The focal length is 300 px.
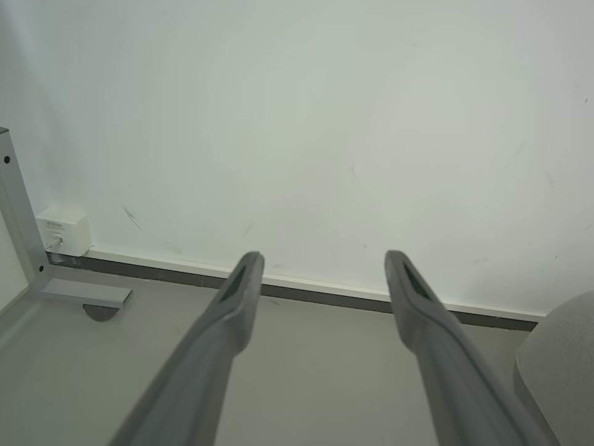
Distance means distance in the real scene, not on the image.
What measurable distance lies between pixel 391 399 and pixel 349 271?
0.29 m

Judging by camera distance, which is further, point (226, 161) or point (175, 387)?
point (226, 161)

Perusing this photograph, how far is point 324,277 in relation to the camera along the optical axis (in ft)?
2.48

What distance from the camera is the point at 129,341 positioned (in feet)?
2.03

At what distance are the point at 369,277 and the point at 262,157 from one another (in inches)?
15.41

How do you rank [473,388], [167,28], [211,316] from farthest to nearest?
[167,28]
[211,316]
[473,388]

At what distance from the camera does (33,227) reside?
0.56 metres

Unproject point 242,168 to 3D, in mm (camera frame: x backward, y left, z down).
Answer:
(-630, 110, -110)

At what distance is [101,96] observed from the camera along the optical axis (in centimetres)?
58.1

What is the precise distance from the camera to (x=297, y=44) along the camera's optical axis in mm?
521

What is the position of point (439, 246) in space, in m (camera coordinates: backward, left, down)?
(-0.693, -0.339, 0.055)

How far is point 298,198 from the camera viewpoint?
0.66 m

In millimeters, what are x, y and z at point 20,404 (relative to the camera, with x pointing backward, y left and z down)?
(-483, 458, 299)

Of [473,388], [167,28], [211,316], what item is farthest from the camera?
[167,28]

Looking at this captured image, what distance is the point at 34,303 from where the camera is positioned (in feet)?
2.06

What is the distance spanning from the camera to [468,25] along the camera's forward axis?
0.49 metres

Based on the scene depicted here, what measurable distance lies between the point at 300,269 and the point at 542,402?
54.7cm

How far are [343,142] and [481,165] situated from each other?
28.9 centimetres

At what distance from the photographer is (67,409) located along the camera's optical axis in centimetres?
48.9

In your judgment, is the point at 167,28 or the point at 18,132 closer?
the point at 167,28

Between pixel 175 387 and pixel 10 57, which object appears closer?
pixel 175 387

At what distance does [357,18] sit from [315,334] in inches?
25.23

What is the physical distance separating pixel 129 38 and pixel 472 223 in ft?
2.52
